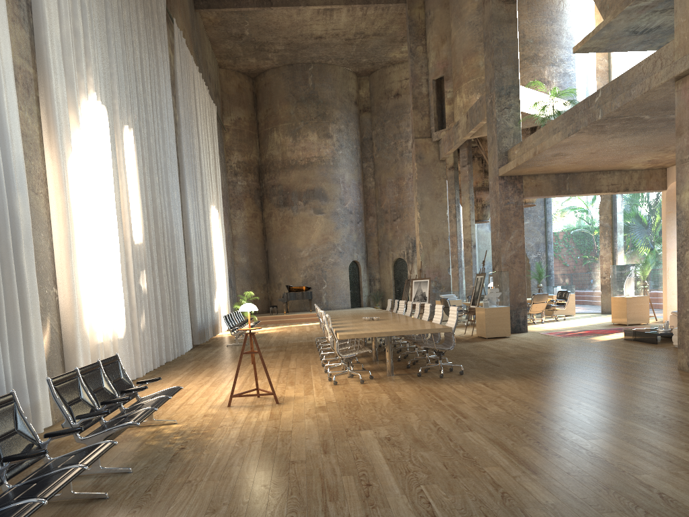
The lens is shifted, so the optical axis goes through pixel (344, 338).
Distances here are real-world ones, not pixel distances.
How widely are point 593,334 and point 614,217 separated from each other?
20600mm

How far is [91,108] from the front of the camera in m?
8.60

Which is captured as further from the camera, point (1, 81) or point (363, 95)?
point (363, 95)

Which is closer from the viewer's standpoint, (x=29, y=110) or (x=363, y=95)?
(x=29, y=110)

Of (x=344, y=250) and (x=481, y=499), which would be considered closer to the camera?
(x=481, y=499)

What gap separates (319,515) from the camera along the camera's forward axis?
3729 millimetres

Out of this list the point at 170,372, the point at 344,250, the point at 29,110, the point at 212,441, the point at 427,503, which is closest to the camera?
the point at 427,503

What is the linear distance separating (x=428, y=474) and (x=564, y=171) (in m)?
12.0

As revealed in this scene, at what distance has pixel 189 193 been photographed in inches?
633

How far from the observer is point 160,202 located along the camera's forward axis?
496 inches

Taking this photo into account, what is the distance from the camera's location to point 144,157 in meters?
11.3

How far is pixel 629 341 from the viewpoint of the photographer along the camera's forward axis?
38.3 feet

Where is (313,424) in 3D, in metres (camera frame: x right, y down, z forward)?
(-0.33, 0.90, 6.22)

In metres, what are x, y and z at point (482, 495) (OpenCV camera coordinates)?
(0.91, 1.04, 3.89)

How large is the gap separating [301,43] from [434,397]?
21.8 m

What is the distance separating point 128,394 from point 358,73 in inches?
1026

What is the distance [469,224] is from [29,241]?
16.4 meters

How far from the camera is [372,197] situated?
29411 millimetres

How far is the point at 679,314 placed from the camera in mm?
8071

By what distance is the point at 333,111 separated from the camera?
2726 centimetres

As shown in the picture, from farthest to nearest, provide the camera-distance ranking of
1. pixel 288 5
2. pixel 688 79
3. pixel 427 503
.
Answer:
pixel 288 5 > pixel 688 79 > pixel 427 503

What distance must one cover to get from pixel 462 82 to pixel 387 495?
17198mm

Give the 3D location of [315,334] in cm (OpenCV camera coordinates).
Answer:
(-91, -13, 1831)
